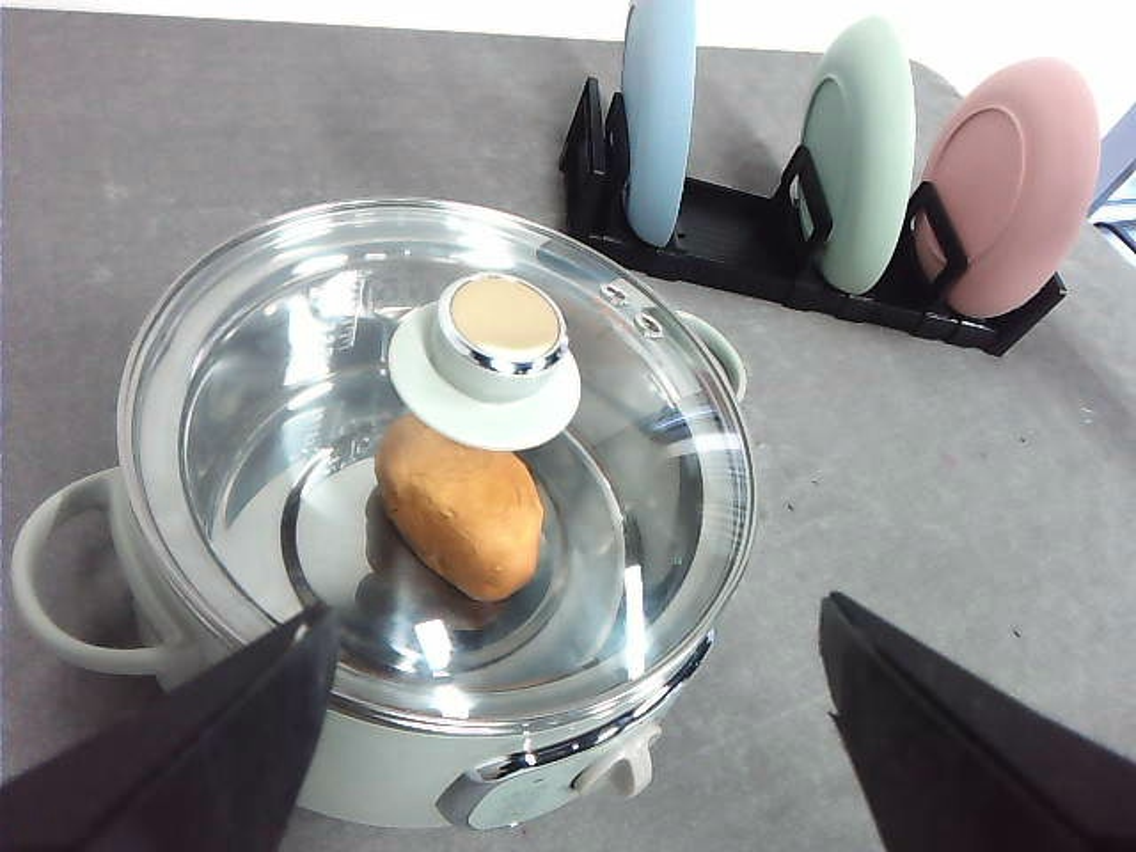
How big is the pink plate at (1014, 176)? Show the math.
Physical size ≈ 17.3 cm
Edge pixels: (999, 71), (1032, 292)
Size in pixels = √((1032 - 999)² + (292 - 71)²) = 223 px
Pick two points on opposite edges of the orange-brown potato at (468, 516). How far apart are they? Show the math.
Physical size ≈ 7.6 cm
Edge pixels: (378, 483), (541, 544)
Size in pixels = √((541 - 378)² + (544 - 483)²) = 174 px
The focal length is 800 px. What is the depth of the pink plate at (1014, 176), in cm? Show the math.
Distance from the camera = focal length × physical size / size in pixels = 800 × 17.3 / 223 = 62.1 cm
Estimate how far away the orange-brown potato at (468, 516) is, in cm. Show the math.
Distance from the camera = focal length × physical size / size in pixels = 800 × 7.6 / 174 = 34.9 cm
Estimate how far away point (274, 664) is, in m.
0.103
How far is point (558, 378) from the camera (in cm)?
29.5
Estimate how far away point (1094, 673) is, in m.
0.527
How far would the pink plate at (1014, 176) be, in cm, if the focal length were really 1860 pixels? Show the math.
Distance from the camera = focal length × physical size / size in pixels = 1860 × 17.3 / 223 = 144.3 cm
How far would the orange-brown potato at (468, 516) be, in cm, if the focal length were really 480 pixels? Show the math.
Distance from the camera = focal length × physical size / size in pixels = 480 × 7.6 / 174 = 21.0 cm
